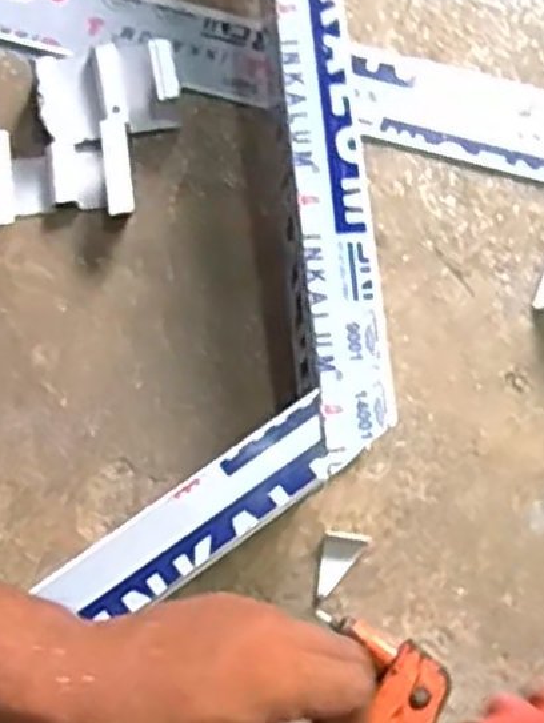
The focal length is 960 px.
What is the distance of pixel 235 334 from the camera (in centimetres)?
70.7

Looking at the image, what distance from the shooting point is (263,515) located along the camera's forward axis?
1.855ft

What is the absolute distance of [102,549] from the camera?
55.0cm

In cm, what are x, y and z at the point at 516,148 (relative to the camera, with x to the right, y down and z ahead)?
(19.2, -16.7, 76.4)

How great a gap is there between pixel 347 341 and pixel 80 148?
27.9cm

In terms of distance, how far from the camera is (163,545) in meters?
0.553

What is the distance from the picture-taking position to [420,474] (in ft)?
2.241

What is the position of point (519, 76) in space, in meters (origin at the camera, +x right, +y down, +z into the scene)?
(0.200, -0.231, 0.789)

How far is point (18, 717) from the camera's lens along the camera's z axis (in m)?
0.356

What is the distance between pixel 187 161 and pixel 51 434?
23.5 centimetres

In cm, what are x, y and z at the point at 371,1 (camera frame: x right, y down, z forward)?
(8.2, -29.7, 80.1)

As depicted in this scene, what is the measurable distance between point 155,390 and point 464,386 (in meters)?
0.224

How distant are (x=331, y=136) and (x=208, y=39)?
212 mm

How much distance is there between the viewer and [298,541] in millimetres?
663

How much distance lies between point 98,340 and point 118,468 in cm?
9.7

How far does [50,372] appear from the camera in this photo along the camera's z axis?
27.17 inches

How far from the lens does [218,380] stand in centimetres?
69.7
